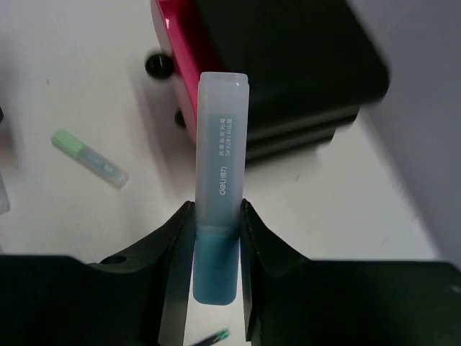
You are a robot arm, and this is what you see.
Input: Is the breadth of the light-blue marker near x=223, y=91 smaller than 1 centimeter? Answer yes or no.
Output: No
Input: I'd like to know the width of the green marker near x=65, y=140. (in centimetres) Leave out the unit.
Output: 2.4
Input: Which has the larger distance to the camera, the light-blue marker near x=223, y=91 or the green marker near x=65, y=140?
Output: green marker
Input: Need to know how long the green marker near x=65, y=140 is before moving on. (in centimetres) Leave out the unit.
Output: 11.7
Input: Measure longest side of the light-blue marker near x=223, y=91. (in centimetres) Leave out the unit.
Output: 11.3
